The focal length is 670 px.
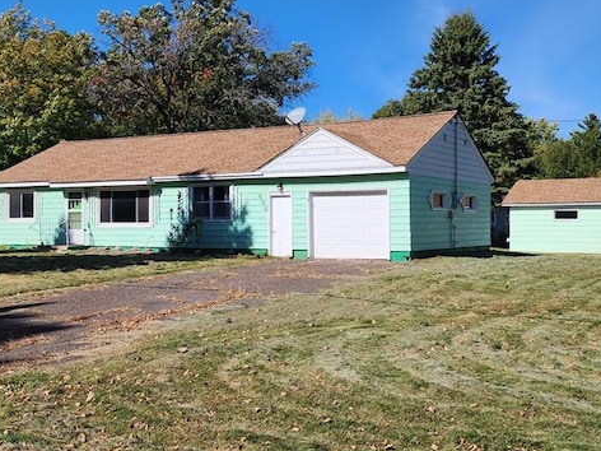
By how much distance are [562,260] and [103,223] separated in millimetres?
16191

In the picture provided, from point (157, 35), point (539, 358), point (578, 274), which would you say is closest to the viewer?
point (539, 358)

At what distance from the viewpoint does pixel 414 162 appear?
19.0 m

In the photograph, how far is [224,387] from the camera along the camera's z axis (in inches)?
248

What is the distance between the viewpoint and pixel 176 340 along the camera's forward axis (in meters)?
8.30

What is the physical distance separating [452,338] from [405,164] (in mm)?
10638

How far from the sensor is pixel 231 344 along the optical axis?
805 cm

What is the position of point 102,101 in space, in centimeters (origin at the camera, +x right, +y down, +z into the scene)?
(-1151, -723, 4011)

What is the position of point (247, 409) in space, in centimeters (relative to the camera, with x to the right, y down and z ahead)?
(-44, 155, 566)

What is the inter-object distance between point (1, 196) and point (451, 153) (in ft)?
59.5

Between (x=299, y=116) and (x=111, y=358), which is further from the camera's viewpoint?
(x=299, y=116)

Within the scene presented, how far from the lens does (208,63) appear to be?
4011cm

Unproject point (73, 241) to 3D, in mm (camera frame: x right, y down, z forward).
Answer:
(-8535, 607, 25853)

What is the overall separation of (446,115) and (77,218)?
14190 millimetres

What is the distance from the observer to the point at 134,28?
3970cm

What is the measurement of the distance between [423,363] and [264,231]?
14861mm

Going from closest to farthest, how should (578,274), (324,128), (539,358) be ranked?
(539,358), (578,274), (324,128)

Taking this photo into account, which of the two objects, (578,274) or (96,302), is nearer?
(96,302)

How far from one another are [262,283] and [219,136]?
46.1 feet

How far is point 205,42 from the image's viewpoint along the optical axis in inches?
1543

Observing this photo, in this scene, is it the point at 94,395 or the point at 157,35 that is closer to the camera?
the point at 94,395

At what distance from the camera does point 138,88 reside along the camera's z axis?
4070 cm

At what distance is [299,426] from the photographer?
206 inches
